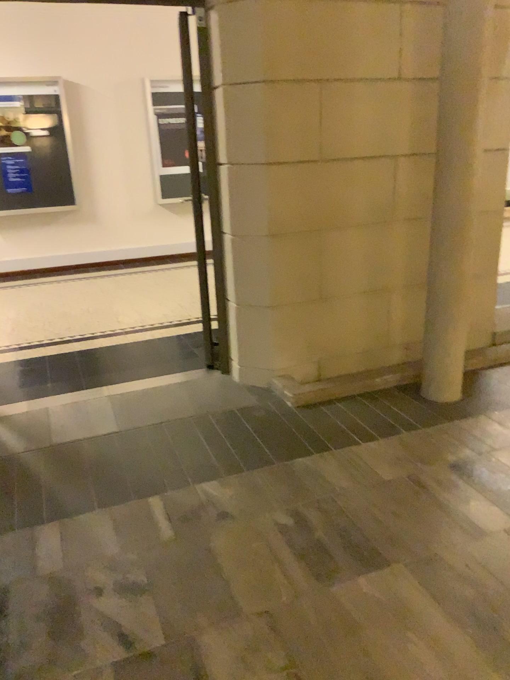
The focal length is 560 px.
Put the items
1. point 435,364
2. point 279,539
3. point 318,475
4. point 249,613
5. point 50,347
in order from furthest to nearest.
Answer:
1. point 50,347
2. point 435,364
3. point 318,475
4. point 279,539
5. point 249,613

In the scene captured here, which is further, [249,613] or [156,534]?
[156,534]

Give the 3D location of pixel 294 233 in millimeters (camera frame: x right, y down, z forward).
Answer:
(233, -562, 3203)

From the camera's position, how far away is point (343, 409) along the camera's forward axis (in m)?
3.12

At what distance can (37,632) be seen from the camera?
69.3 inches

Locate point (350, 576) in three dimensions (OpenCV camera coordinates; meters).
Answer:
(0.33, 0.84, 1.93)

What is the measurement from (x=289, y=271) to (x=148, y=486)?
4.77ft

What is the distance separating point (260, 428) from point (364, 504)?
30.9 inches

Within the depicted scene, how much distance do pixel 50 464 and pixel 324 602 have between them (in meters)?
1.48

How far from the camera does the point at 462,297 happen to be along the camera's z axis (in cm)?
298

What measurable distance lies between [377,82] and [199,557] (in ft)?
8.50

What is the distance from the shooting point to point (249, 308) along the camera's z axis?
332 centimetres

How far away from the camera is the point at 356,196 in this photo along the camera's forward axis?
3273 mm

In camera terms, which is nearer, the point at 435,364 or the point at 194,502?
the point at 194,502

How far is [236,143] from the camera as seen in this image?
3.05 m

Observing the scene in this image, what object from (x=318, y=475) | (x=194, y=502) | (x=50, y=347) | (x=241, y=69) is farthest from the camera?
(x=50, y=347)

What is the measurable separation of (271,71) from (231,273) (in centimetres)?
110

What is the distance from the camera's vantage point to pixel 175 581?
194 cm

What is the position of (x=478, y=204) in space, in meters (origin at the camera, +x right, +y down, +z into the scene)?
(1.15, -0.66, 2.88)

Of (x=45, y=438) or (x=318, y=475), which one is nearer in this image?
(x=318, y=475)

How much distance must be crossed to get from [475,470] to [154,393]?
6.01 ft

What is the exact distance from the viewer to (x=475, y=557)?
78.5 inches

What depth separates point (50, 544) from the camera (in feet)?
6.99
